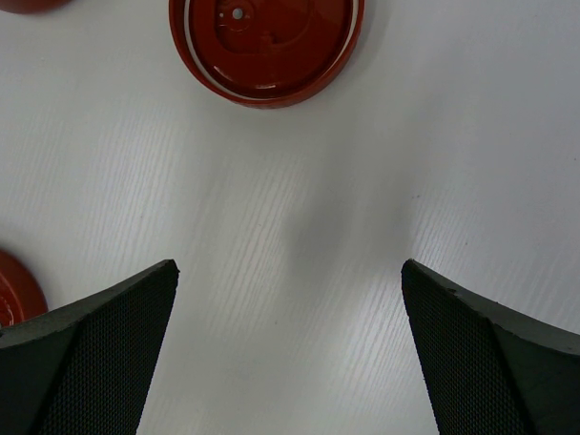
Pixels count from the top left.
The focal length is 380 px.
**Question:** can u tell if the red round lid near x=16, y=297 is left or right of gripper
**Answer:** left

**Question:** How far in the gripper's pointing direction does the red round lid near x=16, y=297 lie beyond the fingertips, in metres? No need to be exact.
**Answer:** 0.04

